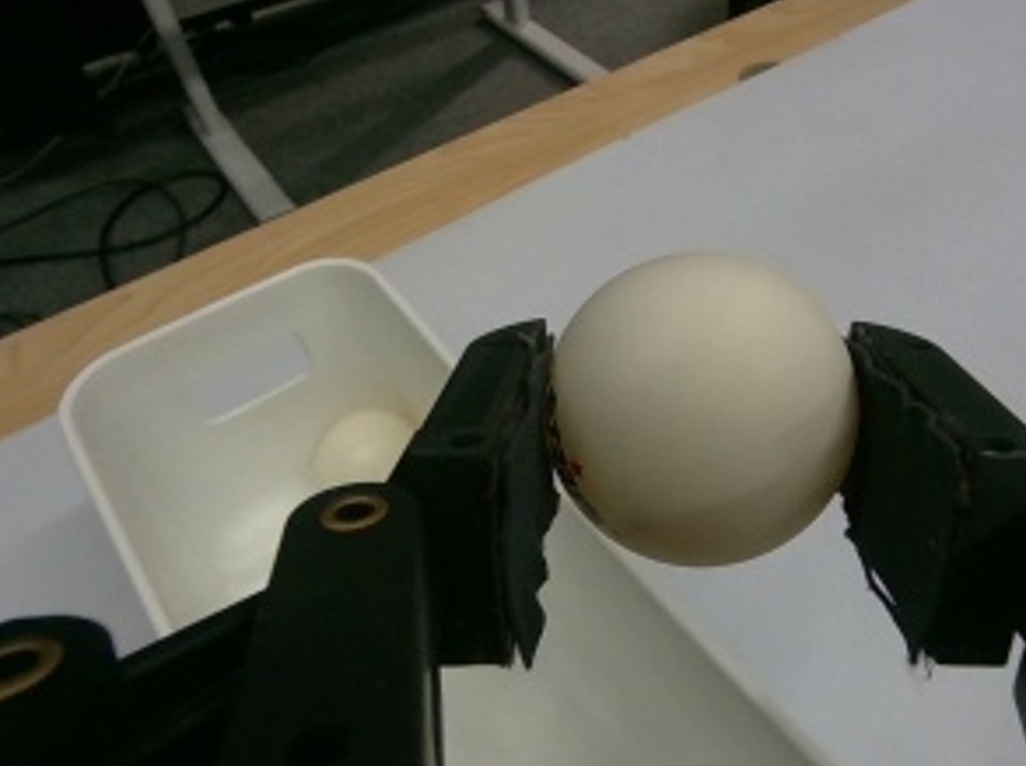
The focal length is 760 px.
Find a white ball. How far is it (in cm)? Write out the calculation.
Position in the image: (705, 396)
Opposite edges: (705, 257), (705, 564)
Size in the image = 564 - 257 = 307 px
True size ≈ 3.9 cm
Depth = focal length * true size / size in the image = 760 * 3.9 / 307 = 9.7 cm
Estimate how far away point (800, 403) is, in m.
0.091
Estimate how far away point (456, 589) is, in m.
0.078
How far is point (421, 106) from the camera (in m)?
1.645
